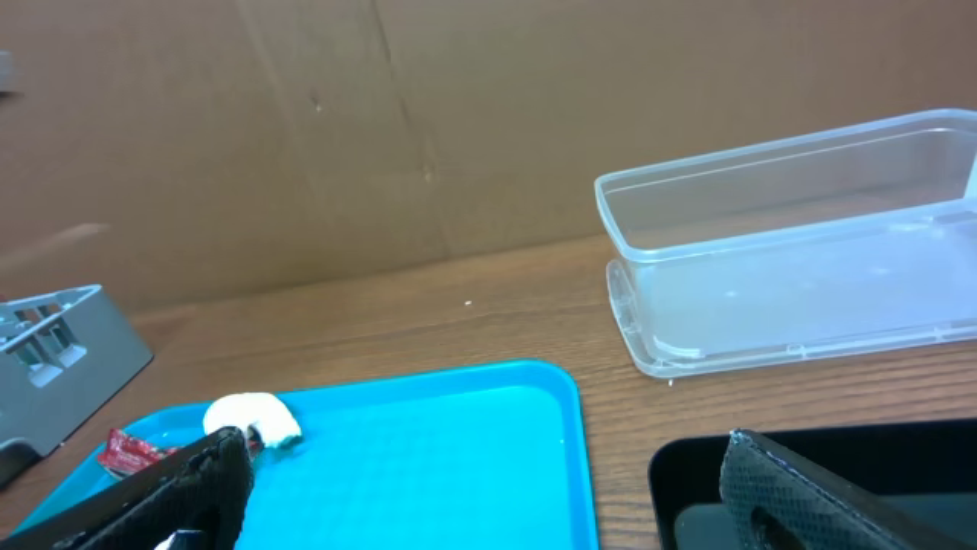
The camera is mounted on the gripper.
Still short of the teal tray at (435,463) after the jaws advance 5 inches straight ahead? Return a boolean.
True
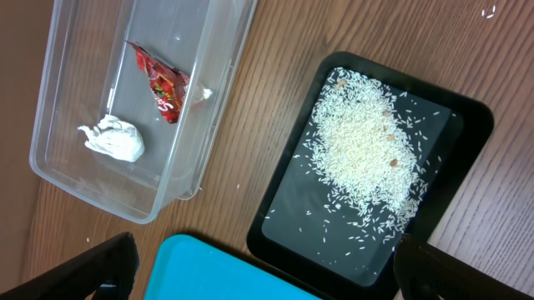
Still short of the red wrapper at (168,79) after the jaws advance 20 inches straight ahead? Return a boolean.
False
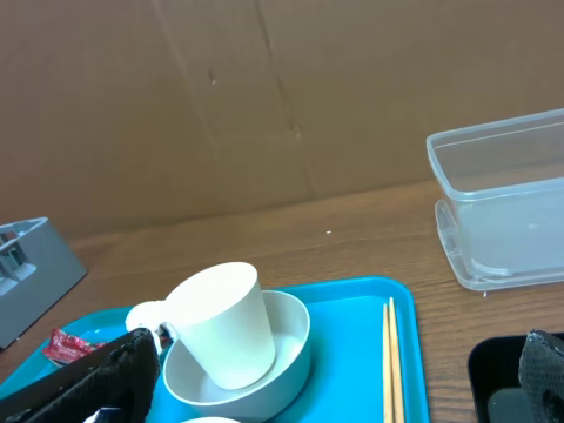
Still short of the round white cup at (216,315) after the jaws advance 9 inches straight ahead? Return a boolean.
False
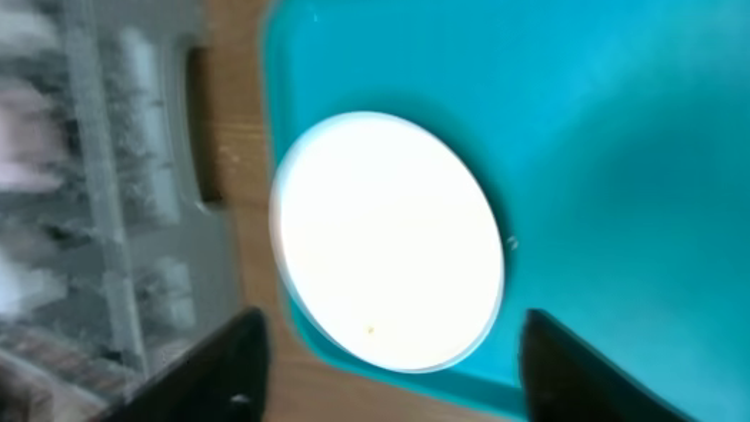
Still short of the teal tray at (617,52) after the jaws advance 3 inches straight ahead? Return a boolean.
True
